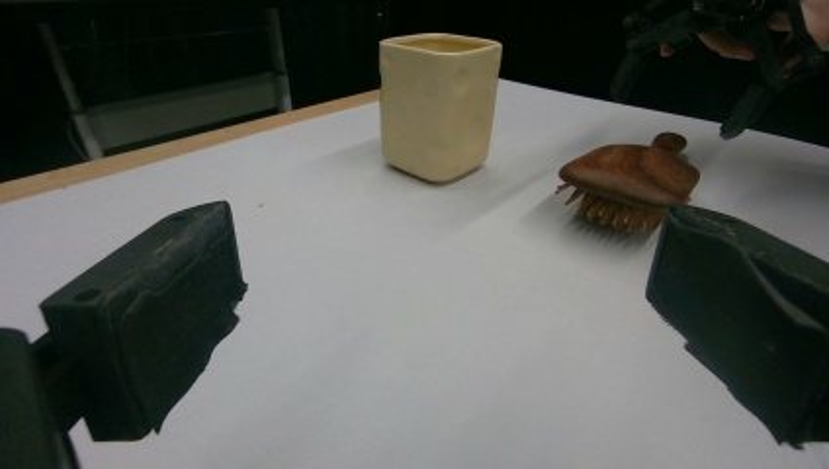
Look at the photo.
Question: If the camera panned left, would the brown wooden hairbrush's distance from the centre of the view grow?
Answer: yes

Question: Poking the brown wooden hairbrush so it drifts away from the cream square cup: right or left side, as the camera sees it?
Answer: left

